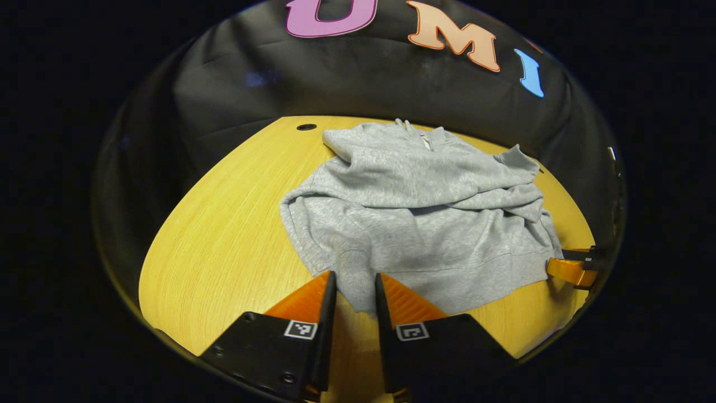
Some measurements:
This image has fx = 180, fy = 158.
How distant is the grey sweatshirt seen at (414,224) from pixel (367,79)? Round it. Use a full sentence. The segment joining pixel (367,79) and the grey sweatshirt seen at (414,224) has a length of 0.48 metres.
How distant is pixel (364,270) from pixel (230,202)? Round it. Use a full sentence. The segment joining pixel (230,202) and pixel (364,270) has a length of 0.21 metres.
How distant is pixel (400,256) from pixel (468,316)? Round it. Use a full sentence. The segment joining pixel (468,316) and pixel (400,256) has a length of 0.09 metres.
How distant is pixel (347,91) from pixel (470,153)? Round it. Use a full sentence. The segment joining pixel (470,153) and pixel (347,91) has a length of 0.39 metres.
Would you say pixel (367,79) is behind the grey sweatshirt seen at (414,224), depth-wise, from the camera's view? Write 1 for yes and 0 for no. 1
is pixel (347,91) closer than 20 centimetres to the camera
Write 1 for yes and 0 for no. 0
